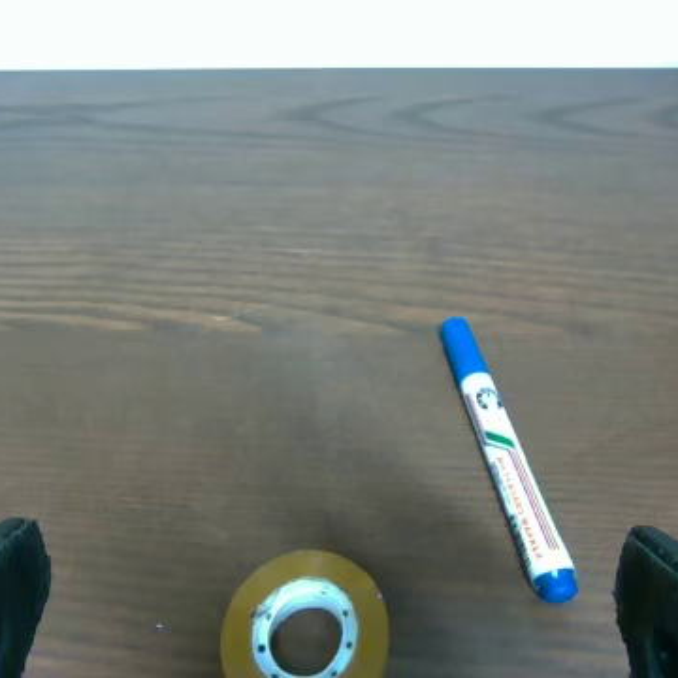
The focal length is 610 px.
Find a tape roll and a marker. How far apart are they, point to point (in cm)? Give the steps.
Tape roll: at (307, 581), depth ≈ 21.6 cm
Marker: at (533, 528), depth ≈ 23.1 cm
Difference across the image ≈ 8.6 cm
Depth difference = 23.1 - 21.6 = 1.5 cm
Straight-line distance = √(difference across the image² + depth difference²) = √(8.6² + 1.5²) = 8.7 cm
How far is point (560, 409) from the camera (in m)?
0.286
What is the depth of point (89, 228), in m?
0.395
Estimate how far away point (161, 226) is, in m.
0.395
